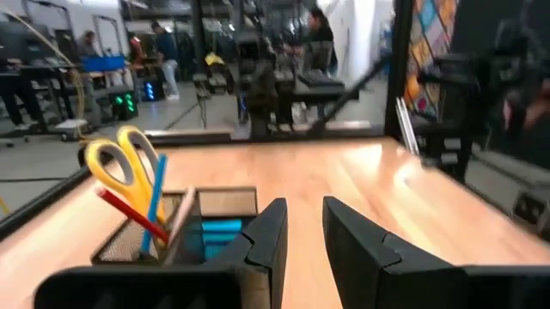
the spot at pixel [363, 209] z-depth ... 43.8 cm
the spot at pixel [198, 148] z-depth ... 74.9 cm
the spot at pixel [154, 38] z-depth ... 468.0 cm
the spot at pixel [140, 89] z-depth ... 482.2 cm
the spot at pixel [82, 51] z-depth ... 415.1 cm
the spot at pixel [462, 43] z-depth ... 298.2 cm
